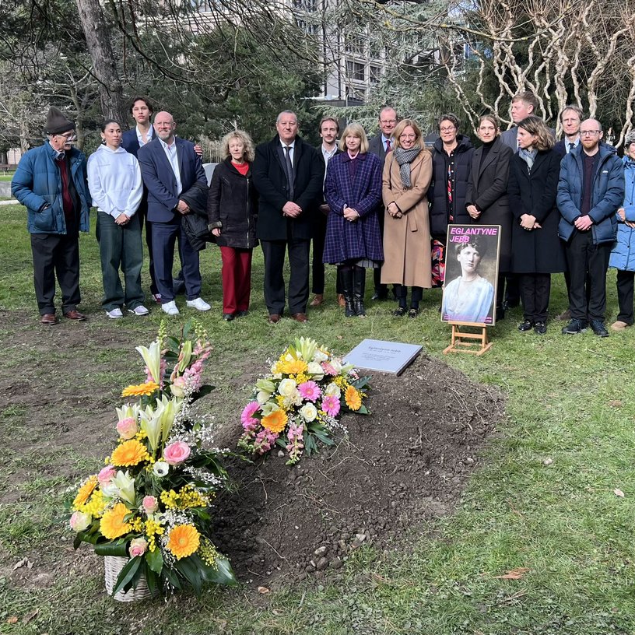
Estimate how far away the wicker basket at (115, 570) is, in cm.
304.3
